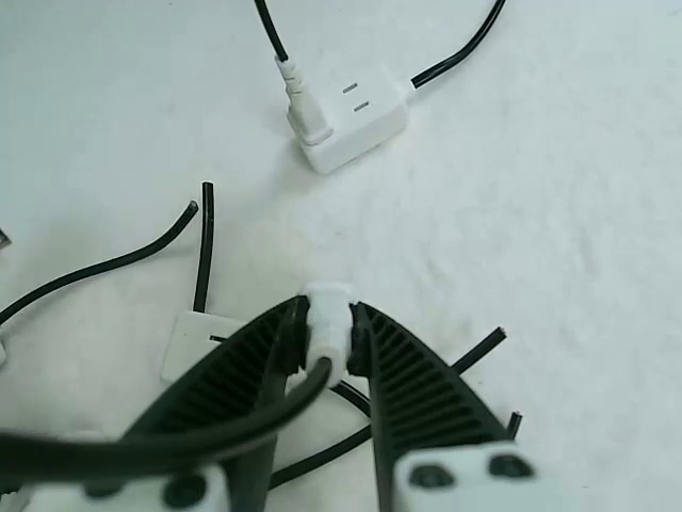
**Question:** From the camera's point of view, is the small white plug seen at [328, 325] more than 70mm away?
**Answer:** Yes

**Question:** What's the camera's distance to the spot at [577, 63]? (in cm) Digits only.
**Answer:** 20.4

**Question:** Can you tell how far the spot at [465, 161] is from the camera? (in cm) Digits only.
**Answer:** 20.4

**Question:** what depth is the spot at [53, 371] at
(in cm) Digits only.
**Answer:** 22.5

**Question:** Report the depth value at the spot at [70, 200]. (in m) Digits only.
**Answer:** 0.259

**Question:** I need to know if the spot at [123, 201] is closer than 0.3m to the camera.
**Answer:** Yes

